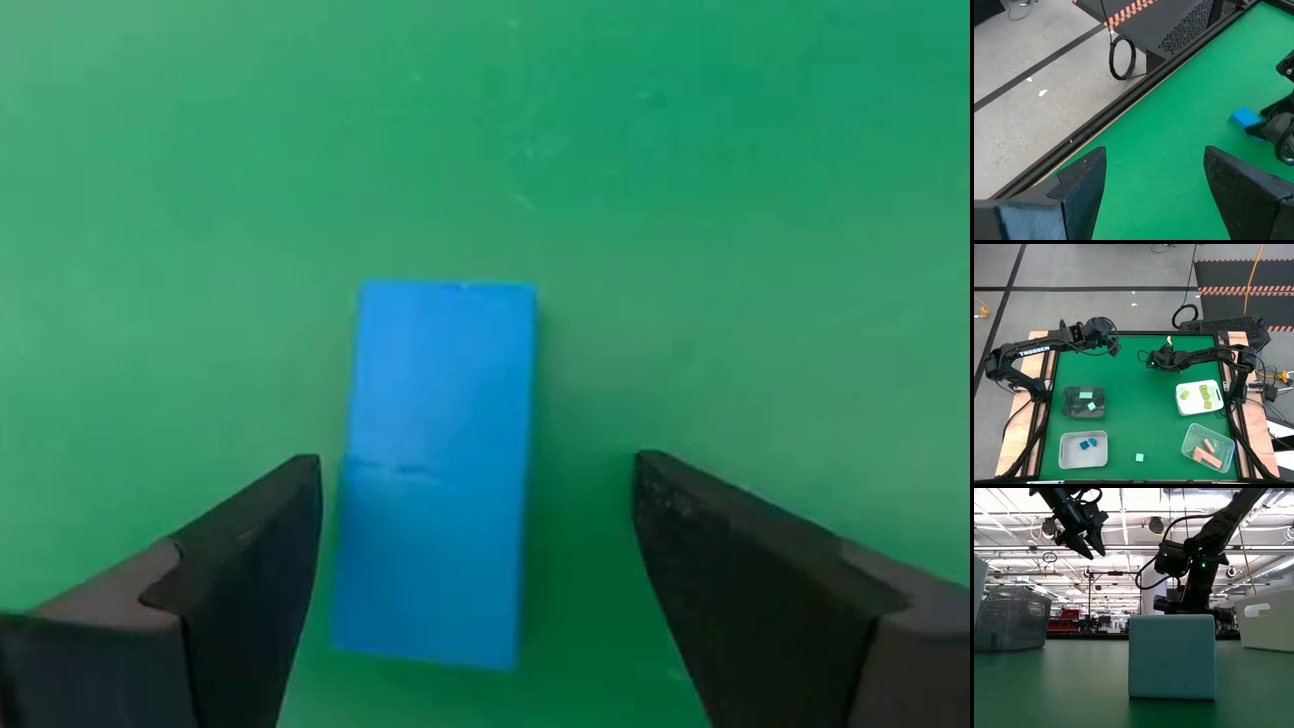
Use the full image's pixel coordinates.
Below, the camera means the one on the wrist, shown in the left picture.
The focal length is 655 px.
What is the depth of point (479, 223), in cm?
12.1
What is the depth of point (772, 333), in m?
0.108
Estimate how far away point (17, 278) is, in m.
0.142
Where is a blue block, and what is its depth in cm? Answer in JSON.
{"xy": [435, 470], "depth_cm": 10.3}
